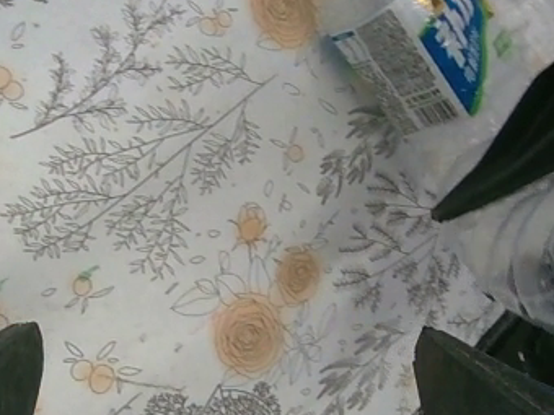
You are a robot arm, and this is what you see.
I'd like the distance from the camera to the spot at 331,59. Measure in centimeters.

It's 36.1 centimeters away.

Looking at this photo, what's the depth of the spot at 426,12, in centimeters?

Depth: 31.3 centimeters.

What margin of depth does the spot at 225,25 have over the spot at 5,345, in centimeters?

by 20.3 centimeters

